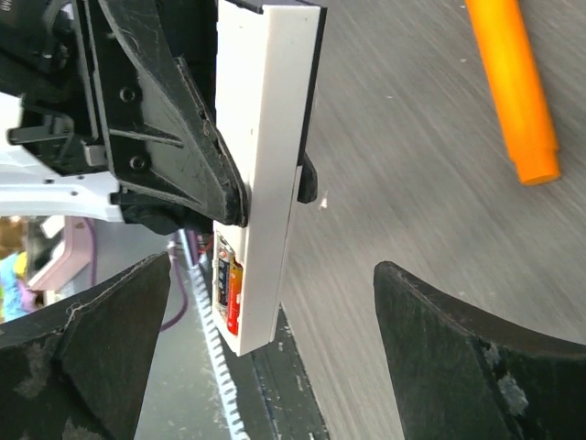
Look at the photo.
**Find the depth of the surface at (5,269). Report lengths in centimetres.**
229.0 centimetres

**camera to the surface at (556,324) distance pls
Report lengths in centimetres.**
28.6 centimetres

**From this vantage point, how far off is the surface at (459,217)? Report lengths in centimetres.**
34.1 centimetres

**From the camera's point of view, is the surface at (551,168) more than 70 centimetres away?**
no

